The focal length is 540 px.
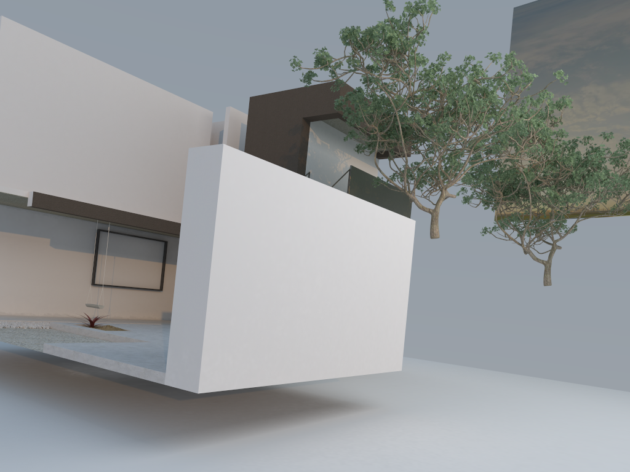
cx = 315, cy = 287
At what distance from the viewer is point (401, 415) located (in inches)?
322

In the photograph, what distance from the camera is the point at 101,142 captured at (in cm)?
1237

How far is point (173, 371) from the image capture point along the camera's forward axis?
5286mm

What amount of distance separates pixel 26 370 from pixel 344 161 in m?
8.84

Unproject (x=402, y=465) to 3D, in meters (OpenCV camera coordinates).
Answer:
(0.90, 1.84, 5.61)

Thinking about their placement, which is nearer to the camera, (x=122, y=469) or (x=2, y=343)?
(x=122, y=469)

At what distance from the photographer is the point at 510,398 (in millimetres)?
10987

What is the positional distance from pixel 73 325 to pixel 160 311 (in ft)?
14.9

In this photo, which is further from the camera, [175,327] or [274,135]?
[274,135]

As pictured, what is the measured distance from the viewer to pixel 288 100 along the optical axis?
1283 centimetres

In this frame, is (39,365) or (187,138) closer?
(39,365)

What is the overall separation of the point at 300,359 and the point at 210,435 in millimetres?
1313

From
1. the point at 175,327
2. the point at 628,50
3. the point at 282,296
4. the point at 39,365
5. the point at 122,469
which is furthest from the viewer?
the point at 628,50

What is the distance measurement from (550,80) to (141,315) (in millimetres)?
17708

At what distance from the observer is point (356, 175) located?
1243 centimetres

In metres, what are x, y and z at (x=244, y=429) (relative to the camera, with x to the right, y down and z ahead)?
(-0.84, 1.69, 6.46)

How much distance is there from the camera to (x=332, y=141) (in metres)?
13.6

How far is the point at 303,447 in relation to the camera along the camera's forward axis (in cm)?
594

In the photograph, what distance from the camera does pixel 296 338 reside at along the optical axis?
6234mm

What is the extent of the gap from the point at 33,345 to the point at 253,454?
375 centimetres

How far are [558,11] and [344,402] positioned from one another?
1969 centimetres

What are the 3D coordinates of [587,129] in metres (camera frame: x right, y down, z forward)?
(9.98, -5.79, 19.88)

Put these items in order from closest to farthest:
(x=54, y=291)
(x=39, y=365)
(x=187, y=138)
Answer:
(x=39, y=365) → (x=54, y=291) → (x=187, y=138)
